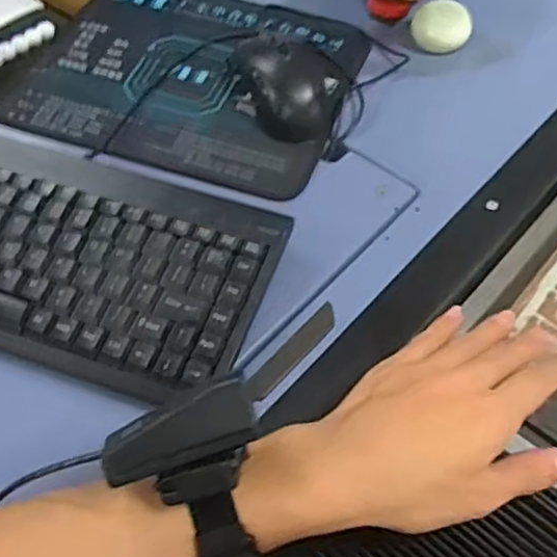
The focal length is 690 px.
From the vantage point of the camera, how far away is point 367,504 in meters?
0.32

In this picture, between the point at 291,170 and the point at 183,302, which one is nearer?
the point at 183,302

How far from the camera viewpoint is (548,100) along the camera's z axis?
21.29 inches

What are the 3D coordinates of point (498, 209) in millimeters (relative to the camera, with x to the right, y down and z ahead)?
(152, -47, 483)

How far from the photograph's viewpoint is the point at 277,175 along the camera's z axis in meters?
0.50

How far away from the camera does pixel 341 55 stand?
0.57m

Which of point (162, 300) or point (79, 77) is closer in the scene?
point (162, 300)

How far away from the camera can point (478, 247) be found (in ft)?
1.52

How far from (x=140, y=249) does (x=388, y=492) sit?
0.21 meters

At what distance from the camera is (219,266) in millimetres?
422

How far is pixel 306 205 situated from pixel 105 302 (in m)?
0.15

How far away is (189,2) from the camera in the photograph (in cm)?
61.1

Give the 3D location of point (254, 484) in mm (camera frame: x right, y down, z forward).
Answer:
(-11, 96, 315)

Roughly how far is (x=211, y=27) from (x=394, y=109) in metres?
0.18

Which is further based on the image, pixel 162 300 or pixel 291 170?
pixel 291 170

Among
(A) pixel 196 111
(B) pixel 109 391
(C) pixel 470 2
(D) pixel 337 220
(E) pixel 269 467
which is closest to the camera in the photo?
(E) pixel 269 467

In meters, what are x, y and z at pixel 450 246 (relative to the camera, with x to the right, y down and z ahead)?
(0.114, -0.021, 0.464)

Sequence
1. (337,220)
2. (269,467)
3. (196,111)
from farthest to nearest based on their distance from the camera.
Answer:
(196,111)
(337,220)
(269,467)

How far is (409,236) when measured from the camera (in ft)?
1.54

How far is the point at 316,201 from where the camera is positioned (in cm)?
48.2

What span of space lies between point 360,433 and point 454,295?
0.476 ft

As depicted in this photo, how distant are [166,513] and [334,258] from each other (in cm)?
21.2

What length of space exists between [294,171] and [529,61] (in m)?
0.23
